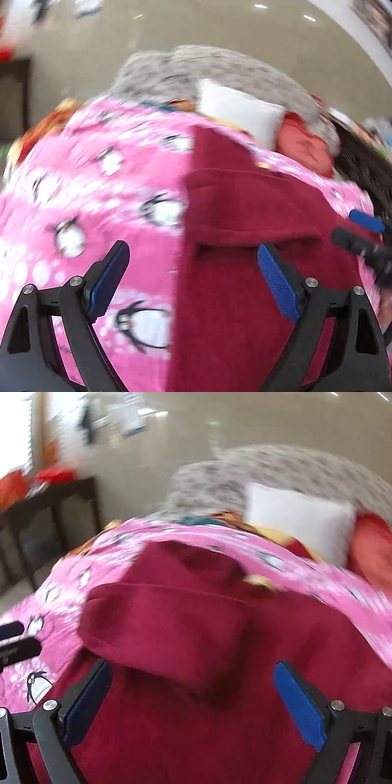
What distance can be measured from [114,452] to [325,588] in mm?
1606

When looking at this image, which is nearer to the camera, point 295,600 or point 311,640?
point 311,640

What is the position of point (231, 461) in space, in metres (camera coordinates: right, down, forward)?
(0.153, -0.546, 0.754)

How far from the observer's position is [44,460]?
140.8 cm

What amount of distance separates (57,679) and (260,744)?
25.2 cm

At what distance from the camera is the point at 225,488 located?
782 millimetres

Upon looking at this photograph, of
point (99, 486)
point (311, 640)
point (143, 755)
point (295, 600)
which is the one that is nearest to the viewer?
point (143, 755)

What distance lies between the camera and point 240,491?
2.491 feet

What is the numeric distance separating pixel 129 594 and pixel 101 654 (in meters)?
0.08

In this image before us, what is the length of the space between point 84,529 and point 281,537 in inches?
72.57

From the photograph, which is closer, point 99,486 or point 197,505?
point 197,505

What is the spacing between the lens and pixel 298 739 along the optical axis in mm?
126

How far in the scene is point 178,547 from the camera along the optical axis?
32.2cm

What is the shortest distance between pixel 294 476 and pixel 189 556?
652 millimetres

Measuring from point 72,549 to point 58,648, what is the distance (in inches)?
86.59

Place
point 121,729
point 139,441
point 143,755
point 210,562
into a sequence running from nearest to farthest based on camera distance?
point 143,755 → point 121,729 → point 210,562 → point 139,441

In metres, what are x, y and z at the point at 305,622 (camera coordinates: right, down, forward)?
(0.140, 0.041, 0.234)

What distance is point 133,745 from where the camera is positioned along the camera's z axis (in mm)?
145

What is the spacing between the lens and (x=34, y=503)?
3.308 ft

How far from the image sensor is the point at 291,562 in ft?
1.29

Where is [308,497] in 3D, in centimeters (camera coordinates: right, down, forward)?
(41.2, -33.9, 61.9)

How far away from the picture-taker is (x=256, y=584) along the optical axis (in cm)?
30.3

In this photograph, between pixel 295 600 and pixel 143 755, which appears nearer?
pixel 143 755
